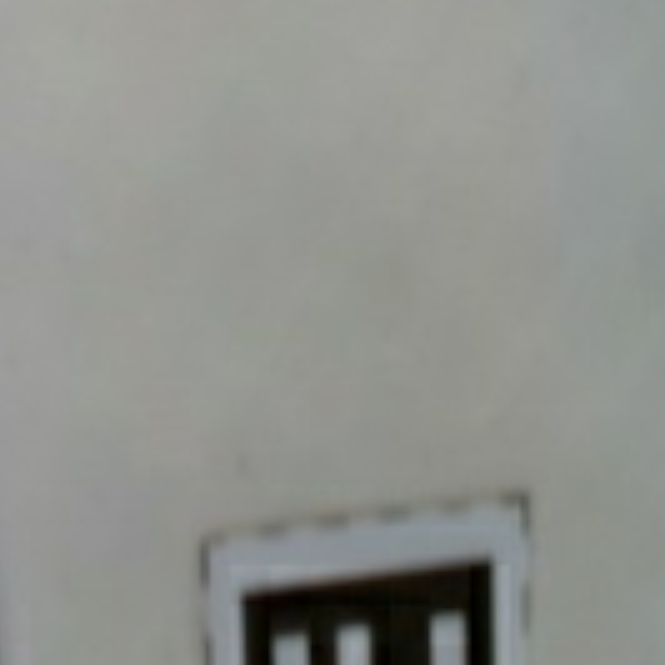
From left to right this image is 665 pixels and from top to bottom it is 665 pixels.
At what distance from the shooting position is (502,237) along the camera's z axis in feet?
0.21

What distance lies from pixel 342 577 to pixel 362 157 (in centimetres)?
2.0

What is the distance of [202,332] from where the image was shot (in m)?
0.06

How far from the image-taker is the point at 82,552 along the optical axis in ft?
0.22

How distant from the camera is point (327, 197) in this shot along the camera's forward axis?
6.3 cm

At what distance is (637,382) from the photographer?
67 millimetres

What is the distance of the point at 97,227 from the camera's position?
0.06m

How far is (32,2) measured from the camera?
59 mm

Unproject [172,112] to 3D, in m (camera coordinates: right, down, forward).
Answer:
(-0.013, -0.010, 0.061)

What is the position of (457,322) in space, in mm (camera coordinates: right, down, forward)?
(10, 0, 65)

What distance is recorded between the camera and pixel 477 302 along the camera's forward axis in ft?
0.21

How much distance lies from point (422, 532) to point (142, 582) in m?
0.02

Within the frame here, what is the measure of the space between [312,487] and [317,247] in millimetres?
11

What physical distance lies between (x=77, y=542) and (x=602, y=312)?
0.04m

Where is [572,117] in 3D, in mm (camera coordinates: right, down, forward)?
(19, -10, 64)

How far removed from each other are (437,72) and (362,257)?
0.01m

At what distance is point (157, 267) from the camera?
2.47 inches
